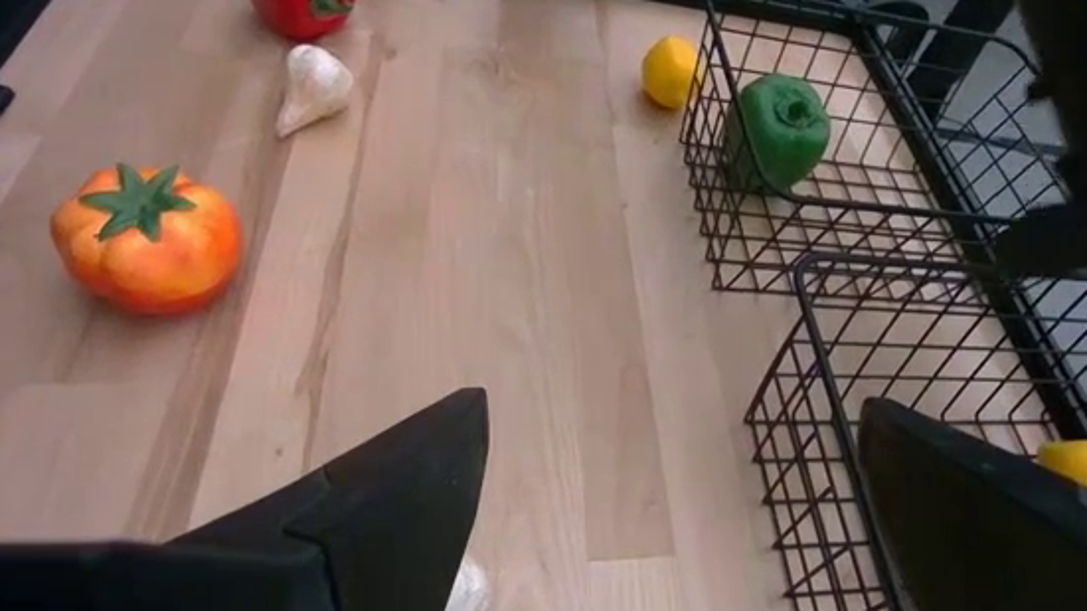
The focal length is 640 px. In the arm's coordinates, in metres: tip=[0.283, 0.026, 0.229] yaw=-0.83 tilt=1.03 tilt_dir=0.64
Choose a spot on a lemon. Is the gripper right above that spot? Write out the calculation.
Lemon: at (1084, 461)
Going straight down, the gripper lands: below the picture
Error right in the picture ≈ 0.310 m
Error up in the picture ≈ 0.114 m
Picture right, in the arm's axes = (cos(yaw), sin(yaw)) = (cos(-0.83), sin(-0.83)) = (0.675, -0.738)
Picture up, in the arm's axes = (-sin(yaw), cos(yaw)) = (0.738, 0.675)
Move = error right × picture right + error up × picture up = 0.310 × (0.675, -0.738) + 0.114 × (0.738, 0.675) = (0.293, -0.152) m
Goal = tip + move = (0.283, 0.026) + (0.293, -0.152) = (0.576, -0.126) m
Distance to move = √(0.293² + (-0.152)²) = 0.330 m
Lined up (within 0.02 m)? 0.330 ≥ 0.02, so no
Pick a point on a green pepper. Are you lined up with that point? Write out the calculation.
Green pepper: at (781, 107)
Going straight down, the gripper lands: below the picture
Error right in the picture ≈ 0.137 m
Error up in the picture ≈ 0.361 m
Picture right, in the arm's axes = (cos(yaw), sin(yaw)) = (cos(-0.83), sin(-0.83)) = (0.675, -0.738)
Picture up, in the arm's axes = (-sin(yaw), cos(yaw)) = (0.738, 0.675)
Move = error right × picture right + error up × picture up = 0.137 × (0.675, -0.738) + 0.361 × (0.738, 0.675) = (0.359, 0.143) m
Goal = tip + move = (0.283, 0.026) + (0.359, 0.143) = (0.642, 0.169) m
Distance to move = √(0.359² + 0.143²) = 0.386 m
Lined up (within 0.02 m)? 0.386 ≥ 0.02, so no
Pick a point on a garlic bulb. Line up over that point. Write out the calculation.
Garlic bulb: at (321, 78)
Going straight down, the gripper lands: below the picture
Error right in the picture ≈ -0.189 m
Error up in the picture ≈ 0.339 m
Picture right, in the arm's axes = (cos(yaw), sin(yaw)) = (cos(-0.83), sin(-0.83)) = (0.675, -0.738)
Picture up, in the arm's axes = (-sin(yaw), cos(yaw)) = (0.738, 0.675)
Move = error right × picture right + error up × picture up = -0.189 × (0.675, -0.738) + 0.339 × (0.738, 0.675) = (0.123, 0.368) m
Goal = tip + move = (0.283, 0.026) + (0.123, 0.368) = (0.406, 0.394) m
Distance to move = √(0.123² + 0.368²) = 0.388 m
Lined up to begin with (within 0.02 m)? 0.388 ≥ 0.02, so no
